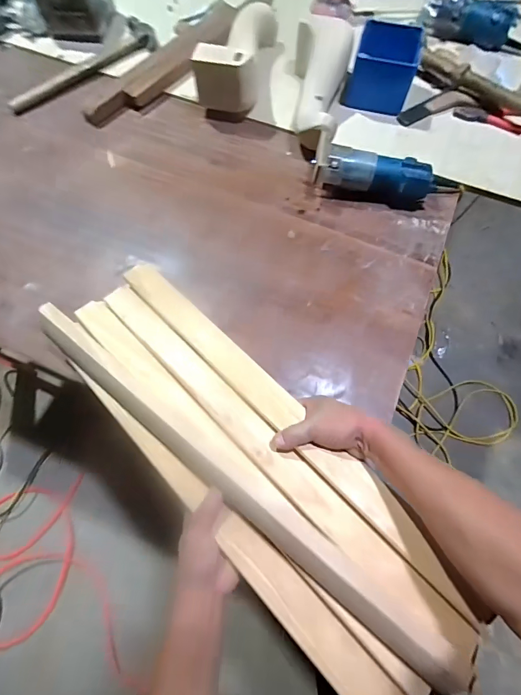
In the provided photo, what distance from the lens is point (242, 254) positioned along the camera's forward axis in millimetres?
702

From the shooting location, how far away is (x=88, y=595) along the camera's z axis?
1222 mm

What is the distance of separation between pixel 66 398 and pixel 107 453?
0.268 m

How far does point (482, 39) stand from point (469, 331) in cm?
102.7

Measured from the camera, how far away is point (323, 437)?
18.60 inches

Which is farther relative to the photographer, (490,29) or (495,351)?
(495,351)

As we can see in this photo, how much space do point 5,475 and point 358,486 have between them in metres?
1.379

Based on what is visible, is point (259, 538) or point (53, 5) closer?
point (259, 538)

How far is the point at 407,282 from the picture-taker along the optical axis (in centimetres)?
67.6

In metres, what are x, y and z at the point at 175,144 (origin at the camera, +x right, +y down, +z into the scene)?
(-0.186, -0.444, 0.808)

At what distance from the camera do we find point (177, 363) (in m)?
0.567

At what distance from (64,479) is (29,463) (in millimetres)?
146

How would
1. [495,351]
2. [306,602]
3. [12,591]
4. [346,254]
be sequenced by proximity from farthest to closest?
[495,351] → [12,591] → [346,254] → [306,602]

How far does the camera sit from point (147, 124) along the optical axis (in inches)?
32.51

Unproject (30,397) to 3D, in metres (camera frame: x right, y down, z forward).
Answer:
(-0.878, 0.190, 1.414)

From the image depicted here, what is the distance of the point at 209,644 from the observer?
1.308 feet

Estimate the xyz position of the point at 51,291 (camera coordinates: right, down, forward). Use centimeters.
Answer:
(-39.0, -10.4, 69.1)

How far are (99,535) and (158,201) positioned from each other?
3.728 ft

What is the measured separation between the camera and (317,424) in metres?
0.475

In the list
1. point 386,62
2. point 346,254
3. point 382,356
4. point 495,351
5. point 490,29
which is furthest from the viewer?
point 495,351

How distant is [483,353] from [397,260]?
3.545 ft

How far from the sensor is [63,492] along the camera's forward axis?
51.68 inches
